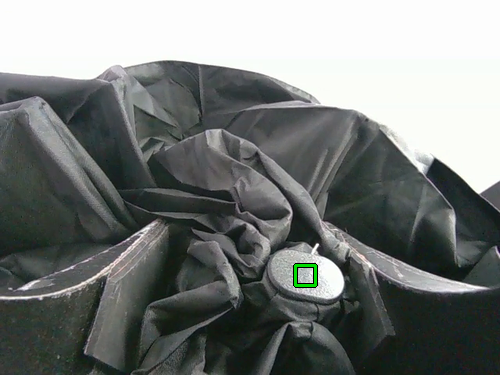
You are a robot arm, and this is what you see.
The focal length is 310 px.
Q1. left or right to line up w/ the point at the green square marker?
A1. Right

